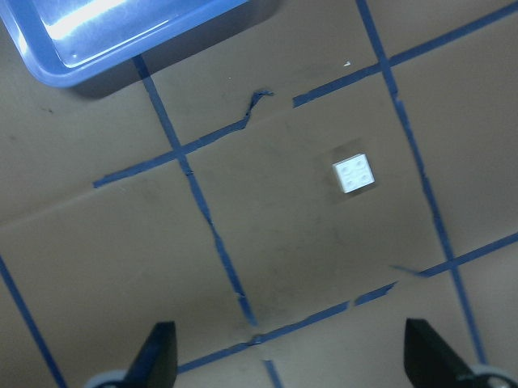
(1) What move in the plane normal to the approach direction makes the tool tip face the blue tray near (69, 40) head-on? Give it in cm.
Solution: left: 21.4 cm, up: 19.2 cm
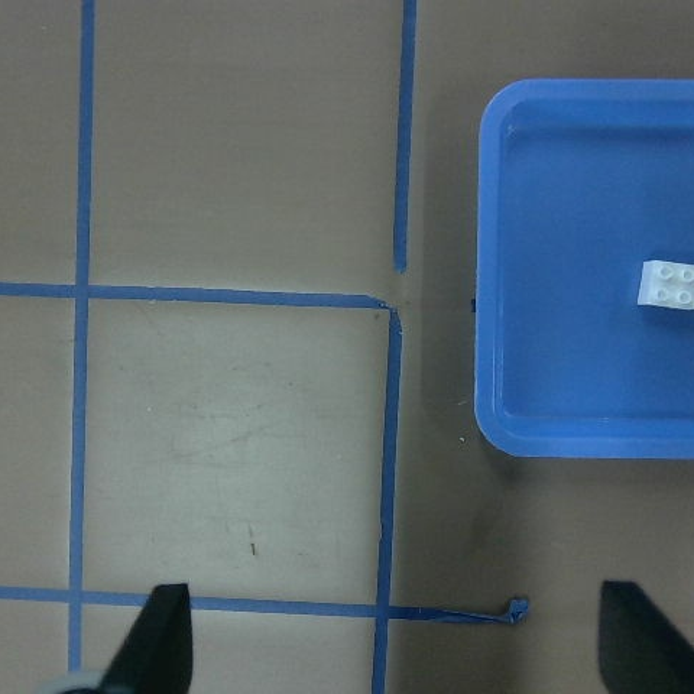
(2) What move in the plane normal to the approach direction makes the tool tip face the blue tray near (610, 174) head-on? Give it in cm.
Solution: right: 18.2 cm, up: 14.9 cm
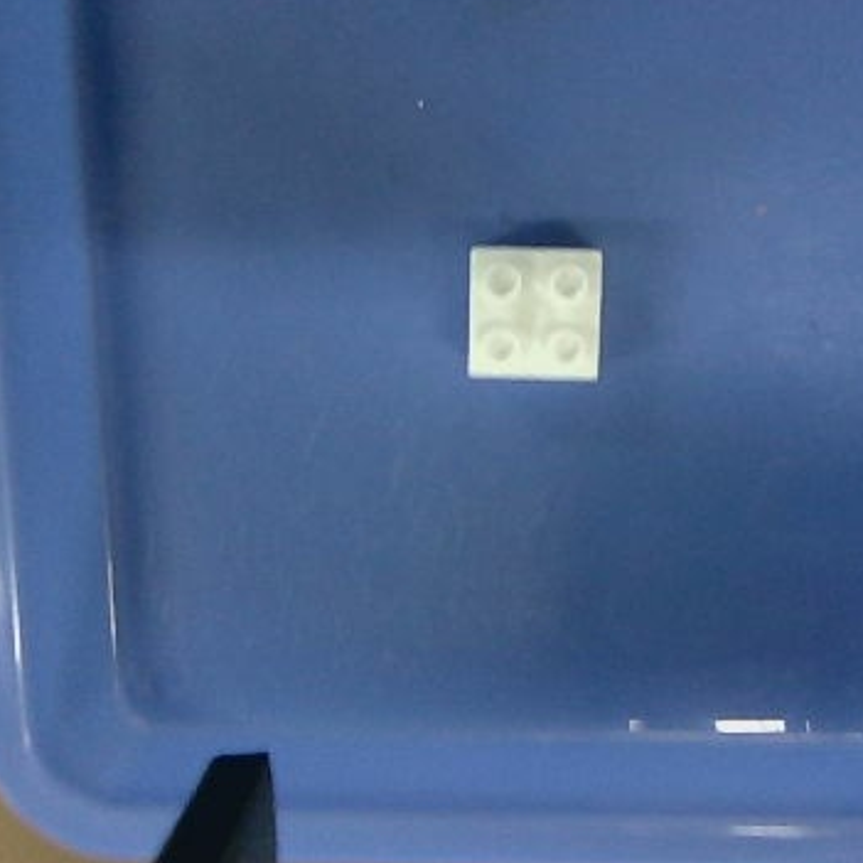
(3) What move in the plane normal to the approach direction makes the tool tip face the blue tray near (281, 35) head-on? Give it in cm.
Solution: left: 7.9 cm, up: 12.4 cm
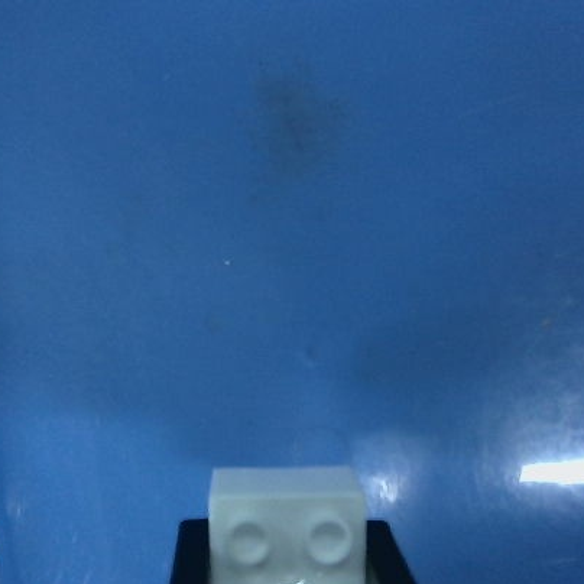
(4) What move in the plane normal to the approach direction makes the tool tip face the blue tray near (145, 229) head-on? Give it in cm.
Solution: left: 3.6 cm, up: 7.8 cm
